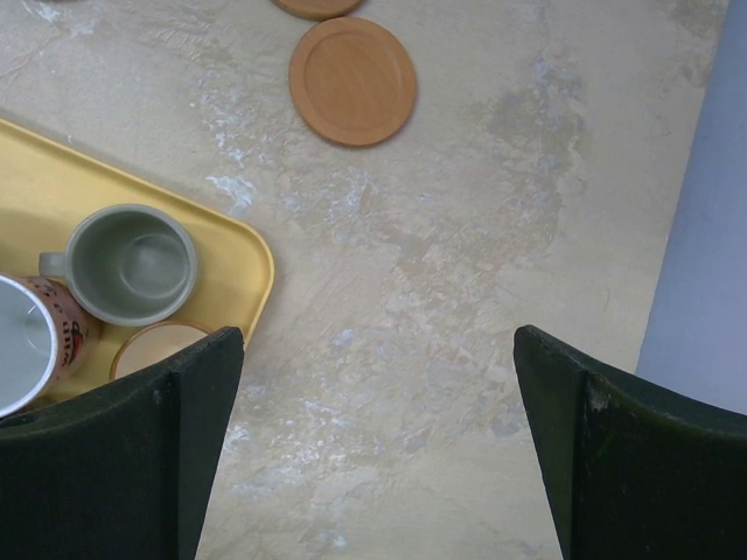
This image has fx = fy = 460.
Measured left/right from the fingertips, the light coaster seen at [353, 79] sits 2 centimeters left.
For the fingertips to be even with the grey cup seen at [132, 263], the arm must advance 11 centimeters.
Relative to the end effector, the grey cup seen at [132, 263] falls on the left.
